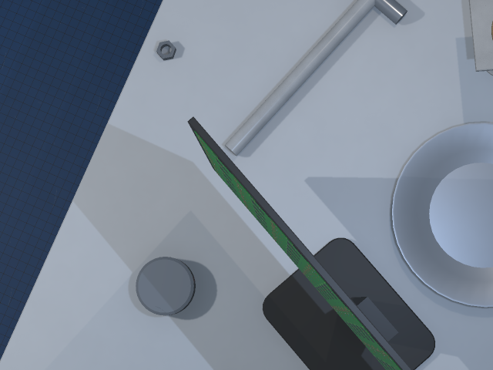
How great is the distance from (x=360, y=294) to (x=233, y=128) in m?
0.31

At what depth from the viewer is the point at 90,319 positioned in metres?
1.43

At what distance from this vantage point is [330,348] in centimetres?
140.5

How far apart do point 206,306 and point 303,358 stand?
6.31 inches

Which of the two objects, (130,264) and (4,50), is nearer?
(130,264)

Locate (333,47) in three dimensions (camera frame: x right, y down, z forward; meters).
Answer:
(0.130, -0.206, 1.447)

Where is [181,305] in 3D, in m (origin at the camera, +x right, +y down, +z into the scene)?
(-0.094, 0.174, 1.396)

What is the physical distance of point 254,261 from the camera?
143.4cm

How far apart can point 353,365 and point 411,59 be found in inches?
18.31

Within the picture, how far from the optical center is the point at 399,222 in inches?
55.59

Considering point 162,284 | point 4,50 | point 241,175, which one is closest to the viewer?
point 241,175

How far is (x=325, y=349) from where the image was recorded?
1405 mm

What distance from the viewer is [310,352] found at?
4.612ft

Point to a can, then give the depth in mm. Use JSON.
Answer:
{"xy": [166, 286], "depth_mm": 1400}

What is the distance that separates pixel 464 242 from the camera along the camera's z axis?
142.2 cm

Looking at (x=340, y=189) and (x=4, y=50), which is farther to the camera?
(x=4, y=50)

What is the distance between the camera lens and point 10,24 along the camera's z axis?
218.3 cm

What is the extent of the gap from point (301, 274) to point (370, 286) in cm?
10.3
